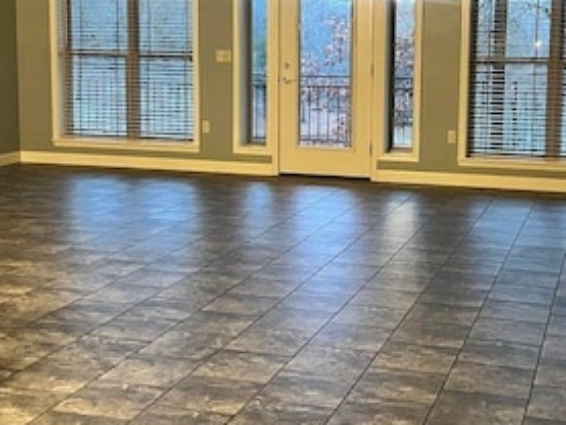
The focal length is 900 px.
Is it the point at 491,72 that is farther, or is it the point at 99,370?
the point at 491,72

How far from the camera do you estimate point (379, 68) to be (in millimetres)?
7745

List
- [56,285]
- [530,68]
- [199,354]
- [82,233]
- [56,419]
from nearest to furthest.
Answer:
[56,419]
[199,354]
[56,285]
[82,233]
[530,68]

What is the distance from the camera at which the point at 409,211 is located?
660 centimetres

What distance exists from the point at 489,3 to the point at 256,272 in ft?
12.6

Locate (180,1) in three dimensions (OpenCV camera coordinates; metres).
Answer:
(-0.96, -1.99, 8.34)

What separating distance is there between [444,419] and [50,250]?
3051 millimetres

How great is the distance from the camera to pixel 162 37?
847 centimetres

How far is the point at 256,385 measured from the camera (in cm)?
333

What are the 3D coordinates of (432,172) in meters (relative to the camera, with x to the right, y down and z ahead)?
(1.30, -0.35, 7.80)

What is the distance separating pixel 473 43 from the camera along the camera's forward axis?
7.53 metres

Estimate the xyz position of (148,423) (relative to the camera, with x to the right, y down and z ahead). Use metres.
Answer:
(-0.44, 0.69, 3.02)

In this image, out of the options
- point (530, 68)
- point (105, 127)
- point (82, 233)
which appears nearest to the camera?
point (82, 233)

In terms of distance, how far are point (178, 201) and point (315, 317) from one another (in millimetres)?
3047

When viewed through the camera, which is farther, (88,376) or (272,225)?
(272,225)

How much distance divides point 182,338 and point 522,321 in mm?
1508

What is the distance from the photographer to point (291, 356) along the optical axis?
11.9 ft

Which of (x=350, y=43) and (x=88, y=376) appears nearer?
(x=88, y=376)

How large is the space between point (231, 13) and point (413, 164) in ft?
7.07

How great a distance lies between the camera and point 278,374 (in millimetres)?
3429

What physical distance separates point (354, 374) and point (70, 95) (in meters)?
6.21

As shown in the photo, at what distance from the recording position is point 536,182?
7503mm

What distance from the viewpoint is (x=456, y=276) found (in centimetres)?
480
